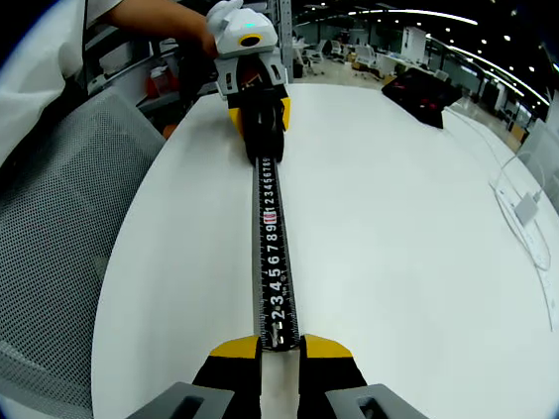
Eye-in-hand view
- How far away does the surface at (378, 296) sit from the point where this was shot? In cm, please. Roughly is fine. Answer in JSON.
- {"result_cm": 14}
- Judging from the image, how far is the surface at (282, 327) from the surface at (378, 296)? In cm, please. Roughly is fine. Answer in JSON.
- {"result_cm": 8}
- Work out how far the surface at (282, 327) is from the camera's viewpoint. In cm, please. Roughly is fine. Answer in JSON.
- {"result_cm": 11}
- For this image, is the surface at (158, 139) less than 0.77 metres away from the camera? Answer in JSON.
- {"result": true}
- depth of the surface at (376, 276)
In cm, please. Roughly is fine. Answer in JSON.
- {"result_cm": 15}
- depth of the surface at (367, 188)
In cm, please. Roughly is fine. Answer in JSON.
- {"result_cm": 21}
